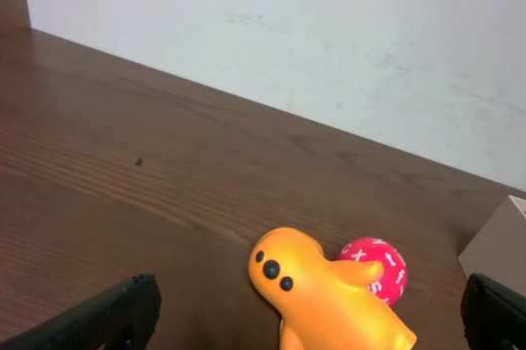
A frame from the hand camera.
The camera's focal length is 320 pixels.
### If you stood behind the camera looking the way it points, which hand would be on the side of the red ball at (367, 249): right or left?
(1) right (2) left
(1)

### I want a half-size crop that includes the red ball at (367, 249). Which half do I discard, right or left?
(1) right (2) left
(2)

